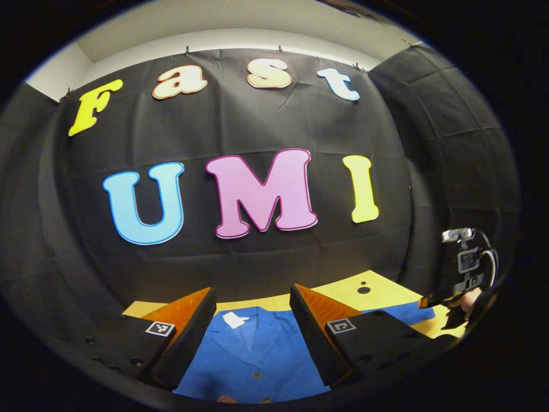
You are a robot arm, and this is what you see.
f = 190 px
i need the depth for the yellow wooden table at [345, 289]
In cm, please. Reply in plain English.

It's about 62.5 centimeters away.

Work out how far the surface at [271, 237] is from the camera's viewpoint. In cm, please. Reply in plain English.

Its depth is about 63.6 centimeters.

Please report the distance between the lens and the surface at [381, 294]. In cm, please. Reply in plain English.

51.3 centimeters.

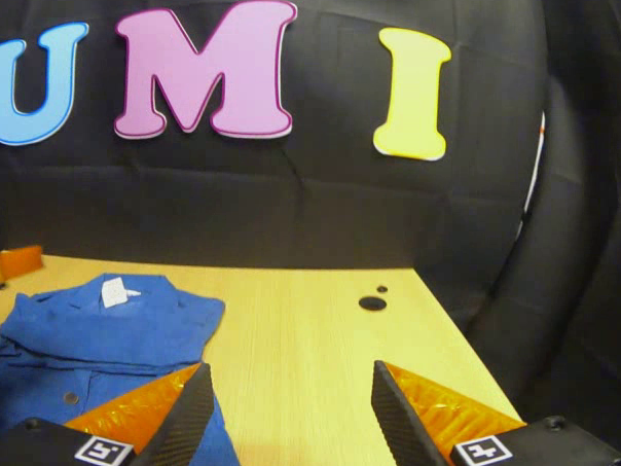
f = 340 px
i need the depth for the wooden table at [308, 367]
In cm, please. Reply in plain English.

It's about 44.2 centimeters away.

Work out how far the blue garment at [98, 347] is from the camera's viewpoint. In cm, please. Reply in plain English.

Its depth is about 38.7 centimeters.

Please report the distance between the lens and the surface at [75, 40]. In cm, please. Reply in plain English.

43.4 centimeters.

